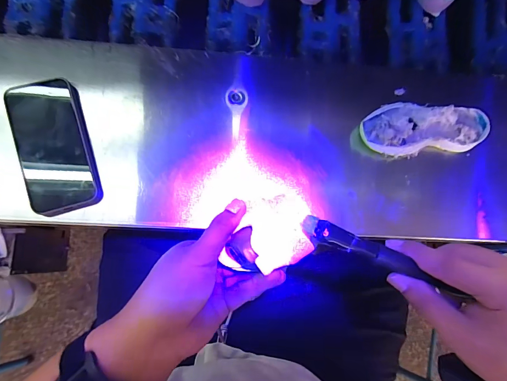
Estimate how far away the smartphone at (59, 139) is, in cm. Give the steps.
Edges: (34, 82), (67, 213)
True size across the line of sight ≈ 16.6 cm
Size in pixels = √((67 - 34)² + (213 - 82)²) = 135 px
Focal length ≈ 330 px
Distance = focal length × true size / size in pixels = 330 × 16.6 / 135 = 40.6 cm
